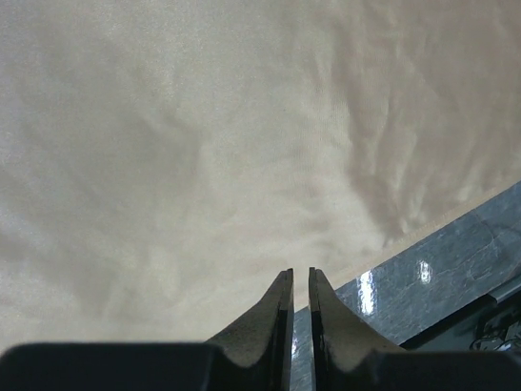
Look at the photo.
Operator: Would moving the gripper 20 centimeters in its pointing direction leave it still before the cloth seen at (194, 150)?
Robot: No
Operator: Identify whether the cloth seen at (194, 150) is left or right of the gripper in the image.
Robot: Left
